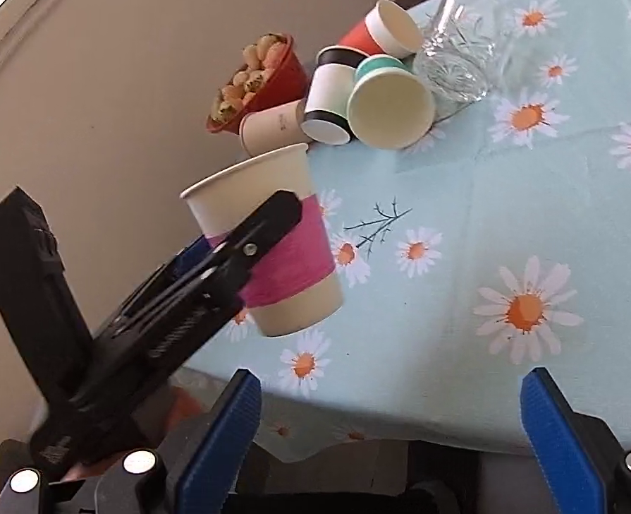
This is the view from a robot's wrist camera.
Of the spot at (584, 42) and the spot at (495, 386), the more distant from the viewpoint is the spot at (584, 42).
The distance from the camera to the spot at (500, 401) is 21 centimeters.
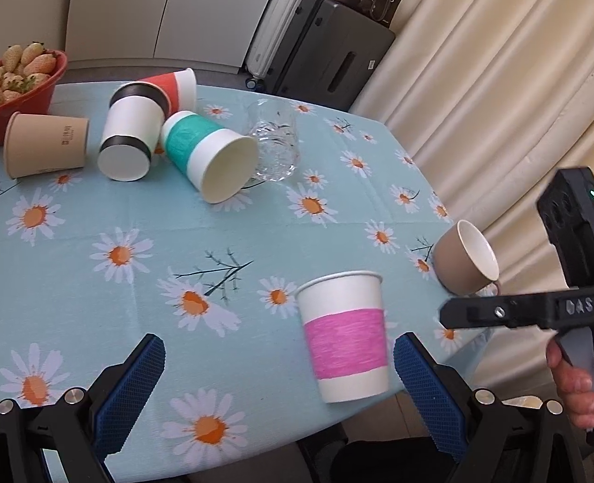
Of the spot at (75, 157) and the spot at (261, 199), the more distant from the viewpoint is the spot at (261, 199).
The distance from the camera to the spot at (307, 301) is 21 centimeters.
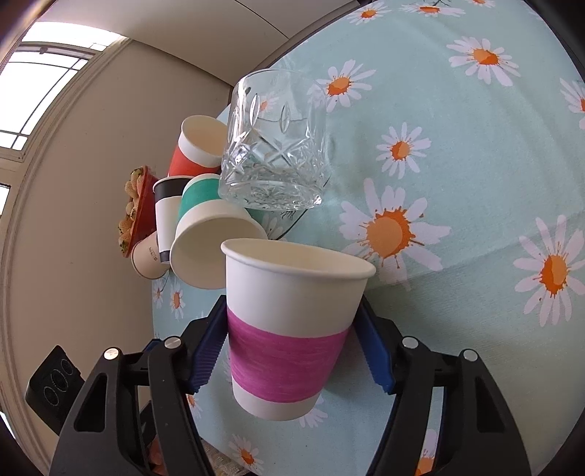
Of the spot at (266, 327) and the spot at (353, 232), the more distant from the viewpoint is the spot at (353, 232).
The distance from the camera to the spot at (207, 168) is 22 centimeters.
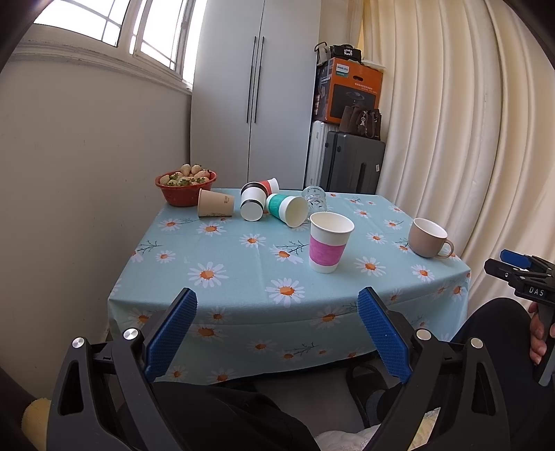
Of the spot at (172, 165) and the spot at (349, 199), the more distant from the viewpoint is the spot at (172, 165).
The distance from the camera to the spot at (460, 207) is 76 centimeters.
